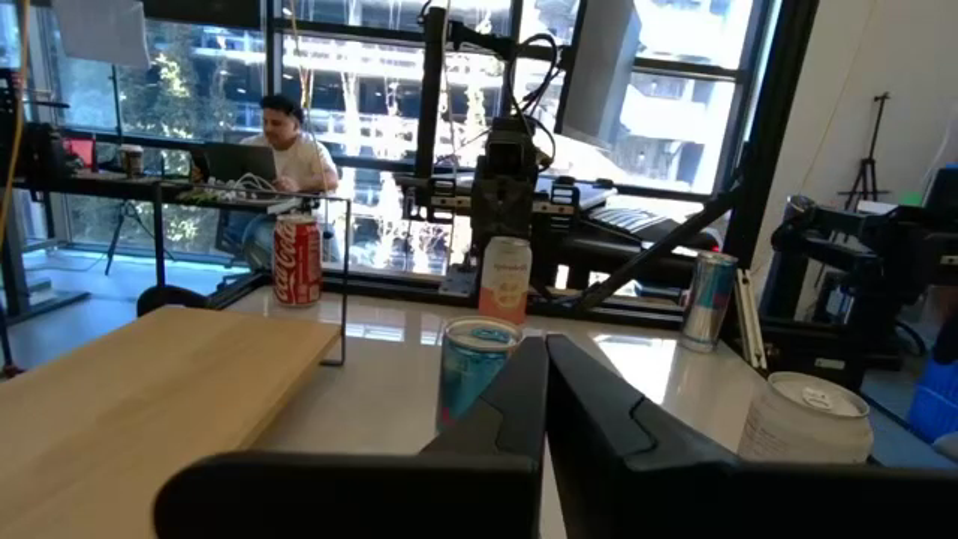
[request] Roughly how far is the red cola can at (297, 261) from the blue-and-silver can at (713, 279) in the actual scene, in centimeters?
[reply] 56.5
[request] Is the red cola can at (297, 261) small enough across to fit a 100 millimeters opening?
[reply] Yes
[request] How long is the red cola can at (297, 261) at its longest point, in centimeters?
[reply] 12.5
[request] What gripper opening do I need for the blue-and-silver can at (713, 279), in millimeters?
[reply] 51
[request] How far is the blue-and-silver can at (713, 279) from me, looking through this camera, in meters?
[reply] 0.660
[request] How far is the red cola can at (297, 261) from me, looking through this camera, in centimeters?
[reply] 65.2
